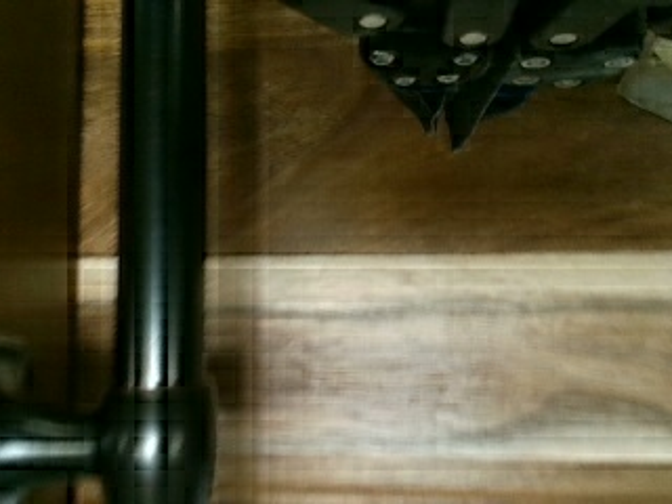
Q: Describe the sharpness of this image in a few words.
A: Soft and somewhat blurry
Q: Estimate the camera's range to point 269,133. Give it in centimetres.
A: 22.8 cm
Q: Which lies at a shorter distance from the camera: point 183,448 or point 547,124?
A: point 183,448
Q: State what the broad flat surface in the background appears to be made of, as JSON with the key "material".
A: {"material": "wood"}
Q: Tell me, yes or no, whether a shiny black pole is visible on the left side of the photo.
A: Yes, it is.
